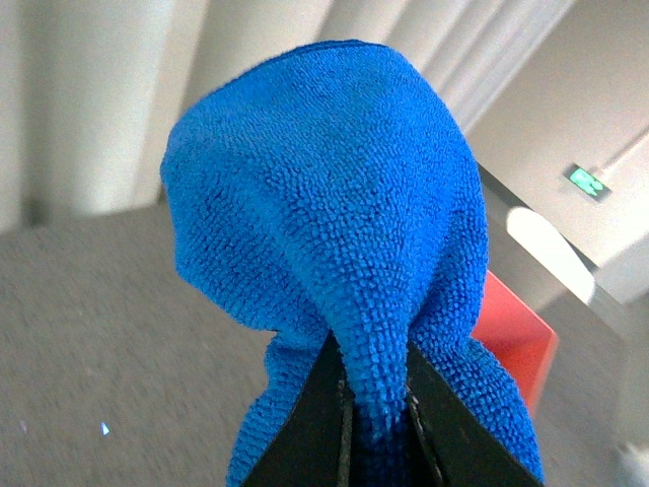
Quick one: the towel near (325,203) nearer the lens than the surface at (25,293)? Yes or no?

Yes

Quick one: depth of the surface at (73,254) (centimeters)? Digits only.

41.9

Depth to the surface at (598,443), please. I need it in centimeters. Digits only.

59.4

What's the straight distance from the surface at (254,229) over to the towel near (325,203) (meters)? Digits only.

0.022

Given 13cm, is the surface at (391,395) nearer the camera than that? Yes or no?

Yes

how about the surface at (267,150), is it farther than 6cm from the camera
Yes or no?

Yes

